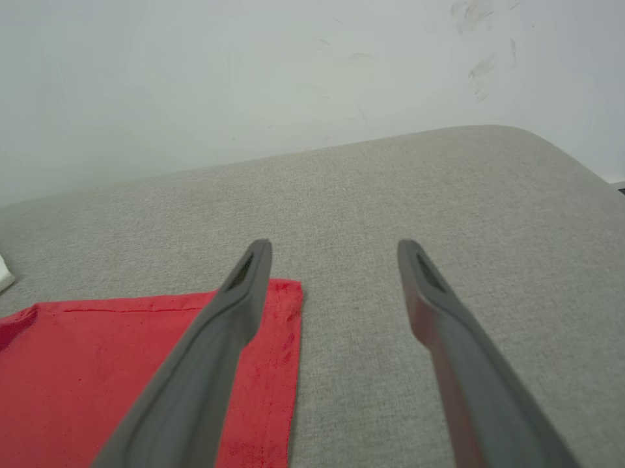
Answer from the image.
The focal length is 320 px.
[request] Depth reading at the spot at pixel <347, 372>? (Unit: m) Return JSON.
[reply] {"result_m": 0.183}
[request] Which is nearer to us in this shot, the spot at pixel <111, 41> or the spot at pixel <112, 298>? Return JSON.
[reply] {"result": "spot at pixel <112, 298>"}
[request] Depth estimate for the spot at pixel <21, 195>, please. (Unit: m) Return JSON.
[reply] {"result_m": 0.616}
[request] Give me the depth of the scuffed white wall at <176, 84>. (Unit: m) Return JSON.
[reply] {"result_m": 0.512}
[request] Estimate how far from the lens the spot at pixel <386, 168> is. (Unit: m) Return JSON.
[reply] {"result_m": 0.345}
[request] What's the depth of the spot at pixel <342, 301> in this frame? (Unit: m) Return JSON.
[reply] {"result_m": 0.219}
